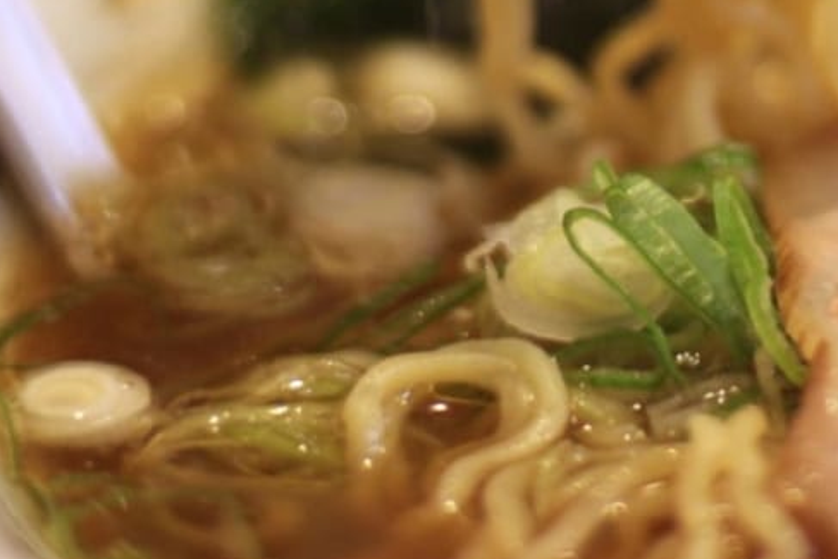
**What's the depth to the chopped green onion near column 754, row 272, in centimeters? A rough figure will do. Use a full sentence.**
The camera sees the chopped green onion near column 754, row 272 at a depth of 26 centimeters.

